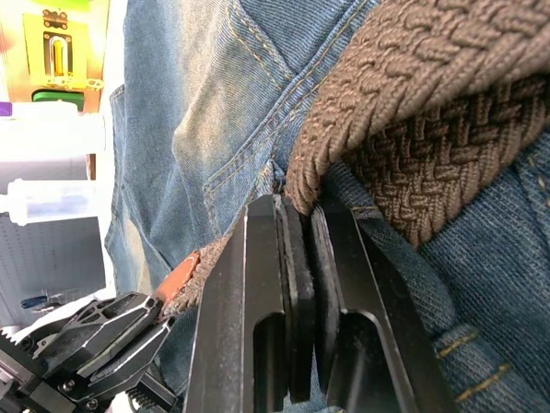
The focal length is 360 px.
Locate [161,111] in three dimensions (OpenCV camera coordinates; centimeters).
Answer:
(-8.1, -6.8, 25.4)

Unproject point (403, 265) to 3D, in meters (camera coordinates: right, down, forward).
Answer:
(0.030, 0.014, 0.083)

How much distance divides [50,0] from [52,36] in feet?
0.17

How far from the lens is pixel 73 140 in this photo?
55.6 centimetres

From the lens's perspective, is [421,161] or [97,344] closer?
[421,161]

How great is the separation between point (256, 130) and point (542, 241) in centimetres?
10.6

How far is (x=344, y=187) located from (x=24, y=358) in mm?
166

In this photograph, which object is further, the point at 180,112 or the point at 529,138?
the point at 180,112

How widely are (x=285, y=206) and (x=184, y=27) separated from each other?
0.18 meters

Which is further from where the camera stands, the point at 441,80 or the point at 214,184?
the point at 214,184

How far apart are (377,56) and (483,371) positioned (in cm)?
6.7

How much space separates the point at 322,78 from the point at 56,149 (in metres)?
0.56

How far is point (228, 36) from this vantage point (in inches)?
5.76

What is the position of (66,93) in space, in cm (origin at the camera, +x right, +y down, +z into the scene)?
(-31.4, -17.0, 53.4)

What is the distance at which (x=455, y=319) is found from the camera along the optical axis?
3.08 inches

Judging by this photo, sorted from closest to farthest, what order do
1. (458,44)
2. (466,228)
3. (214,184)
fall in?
(458,44)
(466,228)
(214,184)

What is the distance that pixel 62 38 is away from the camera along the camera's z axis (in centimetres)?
47.2

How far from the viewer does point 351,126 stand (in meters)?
0.07

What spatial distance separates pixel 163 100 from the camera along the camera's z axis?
25.3 cm

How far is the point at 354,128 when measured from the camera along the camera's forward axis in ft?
0.24

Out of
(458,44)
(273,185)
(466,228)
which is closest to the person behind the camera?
(458,44)

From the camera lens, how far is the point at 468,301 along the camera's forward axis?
0.08 m

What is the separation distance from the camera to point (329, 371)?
0.207 feet
